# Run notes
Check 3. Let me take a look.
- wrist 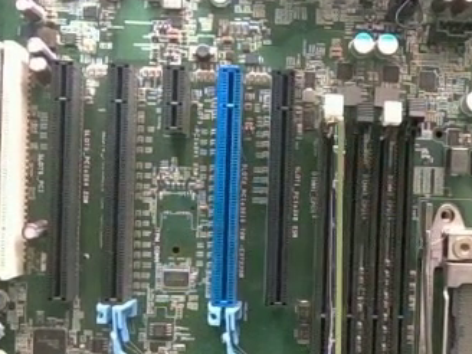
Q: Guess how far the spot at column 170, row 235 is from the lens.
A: It's roughly 224 mm from the lens.
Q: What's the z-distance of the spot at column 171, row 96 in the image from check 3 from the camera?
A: Close to 218 mm.
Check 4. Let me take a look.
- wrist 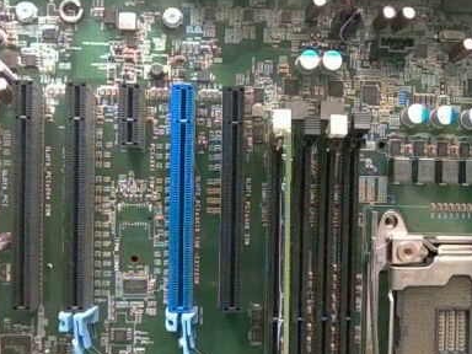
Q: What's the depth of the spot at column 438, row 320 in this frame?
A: Estimated at 200 mm.
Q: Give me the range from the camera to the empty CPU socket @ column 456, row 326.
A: Somewhere near 201 mm.
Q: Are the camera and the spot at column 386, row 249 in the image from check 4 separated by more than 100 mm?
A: Yep
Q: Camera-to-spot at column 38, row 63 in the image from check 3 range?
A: Its depth is about 220 mm.
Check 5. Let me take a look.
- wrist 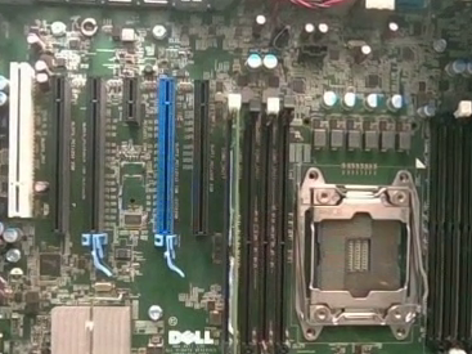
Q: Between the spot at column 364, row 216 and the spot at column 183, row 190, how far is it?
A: ~111 mm
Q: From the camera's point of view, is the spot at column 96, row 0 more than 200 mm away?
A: Yep
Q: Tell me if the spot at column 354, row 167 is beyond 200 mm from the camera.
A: Yep
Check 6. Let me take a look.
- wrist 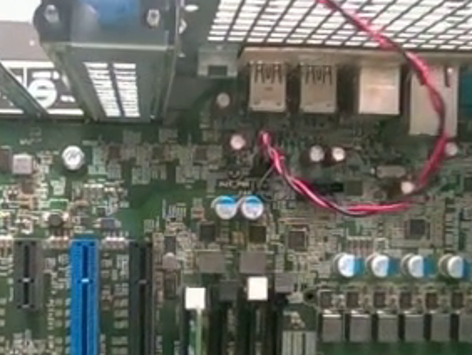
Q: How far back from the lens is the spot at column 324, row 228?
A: Estimated at 253 mm.
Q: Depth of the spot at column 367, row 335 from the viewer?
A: I'd estimate 247 mm.
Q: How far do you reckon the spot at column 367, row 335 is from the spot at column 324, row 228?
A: Just about 43 mm.
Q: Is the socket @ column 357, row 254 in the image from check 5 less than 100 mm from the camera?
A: Nope
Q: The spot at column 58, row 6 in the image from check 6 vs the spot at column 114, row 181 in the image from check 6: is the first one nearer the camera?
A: Yep
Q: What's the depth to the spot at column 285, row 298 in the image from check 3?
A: About 215 mm.
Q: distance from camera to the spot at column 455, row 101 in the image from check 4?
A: I'd estimate 208 mm.
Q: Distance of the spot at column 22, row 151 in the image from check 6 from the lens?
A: That's 240 mm.
